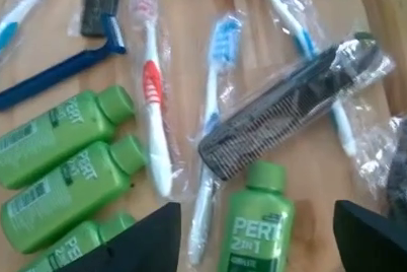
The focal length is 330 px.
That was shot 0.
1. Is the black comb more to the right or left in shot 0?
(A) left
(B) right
B
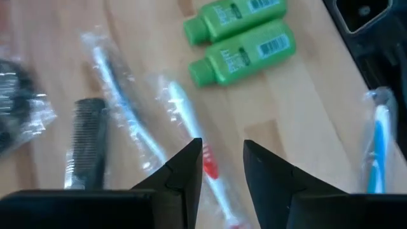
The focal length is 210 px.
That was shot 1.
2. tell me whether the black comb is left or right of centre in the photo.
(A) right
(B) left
B
